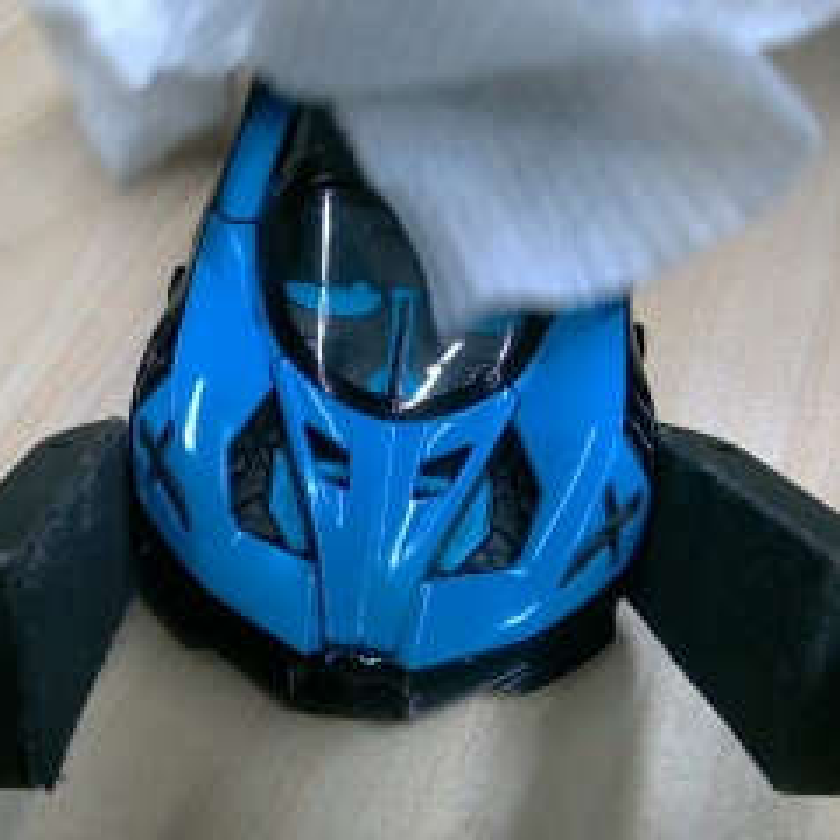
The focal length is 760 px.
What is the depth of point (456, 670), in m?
0.079
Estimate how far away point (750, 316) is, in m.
0.137
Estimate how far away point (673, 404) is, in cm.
12.7
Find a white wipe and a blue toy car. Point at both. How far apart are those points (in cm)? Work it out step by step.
White wipe: at (582, 131), depth ≈ 8.9 cm
Blue toy car: at (390, 495), depth ≈ 8.2 cm
Offset across the image ≈ 4.8 cm
Depth offset = 8.9 - 8.2 = 0.7 cm
Total distance = √(offset across the image² + depth offset²) = √(4.8² + 0.7²) = 4.9 cm
